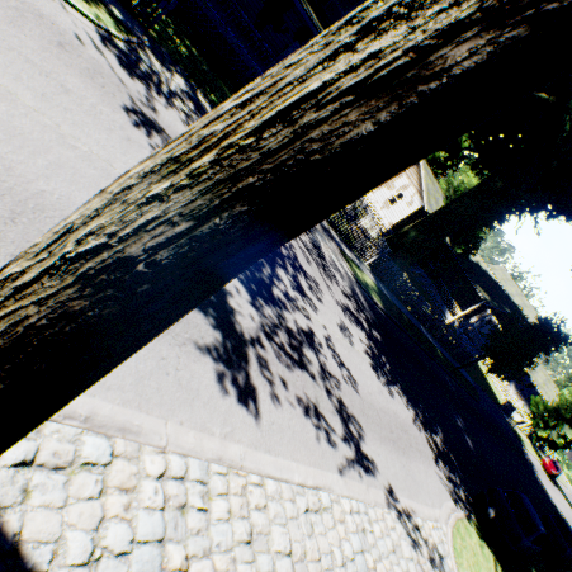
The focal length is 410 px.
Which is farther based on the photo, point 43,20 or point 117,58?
point 117,58

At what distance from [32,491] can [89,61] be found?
8.31 m

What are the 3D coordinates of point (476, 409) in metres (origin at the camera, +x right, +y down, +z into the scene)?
(13.20, 8.44, 26.90)

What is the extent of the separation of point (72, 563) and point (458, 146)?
4755 cm

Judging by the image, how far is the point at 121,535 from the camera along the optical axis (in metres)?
4.16

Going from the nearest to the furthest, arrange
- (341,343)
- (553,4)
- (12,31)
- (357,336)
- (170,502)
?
(553,4) < (170,502) < (12,31) < (341,343) < (357,336)

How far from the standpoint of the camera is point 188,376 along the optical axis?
608 cm

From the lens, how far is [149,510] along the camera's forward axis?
4521mm

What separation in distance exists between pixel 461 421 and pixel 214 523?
18663 mm

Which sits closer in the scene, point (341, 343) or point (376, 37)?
point (376, 37)

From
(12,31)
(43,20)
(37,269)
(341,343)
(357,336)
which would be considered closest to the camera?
(37,269)

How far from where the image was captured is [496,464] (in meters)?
22.0

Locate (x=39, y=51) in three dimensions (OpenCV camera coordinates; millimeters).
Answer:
(-4254, -4139, 7528)

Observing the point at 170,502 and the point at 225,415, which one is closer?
the point at 170,502

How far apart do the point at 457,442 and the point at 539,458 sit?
39.6 meters

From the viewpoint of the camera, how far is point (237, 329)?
784 centimetres

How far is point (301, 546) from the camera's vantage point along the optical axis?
600cm

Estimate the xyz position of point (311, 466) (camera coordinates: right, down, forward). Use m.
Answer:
(0.50, 3.20, 7.35)

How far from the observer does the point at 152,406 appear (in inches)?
208

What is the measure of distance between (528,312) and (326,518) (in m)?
60.8

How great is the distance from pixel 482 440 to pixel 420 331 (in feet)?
23.0

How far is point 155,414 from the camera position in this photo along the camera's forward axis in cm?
525

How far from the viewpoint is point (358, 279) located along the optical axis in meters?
17.9
